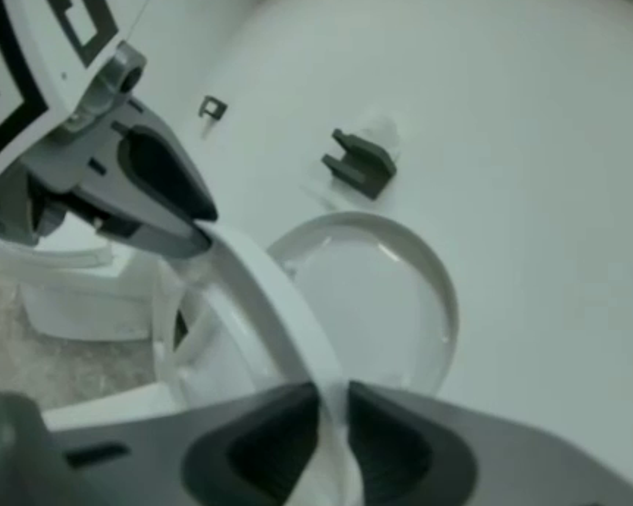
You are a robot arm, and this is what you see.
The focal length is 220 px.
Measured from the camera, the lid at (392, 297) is 12.0 inches away.
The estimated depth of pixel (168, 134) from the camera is 5.8 inches.
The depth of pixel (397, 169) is 20.7 inches.
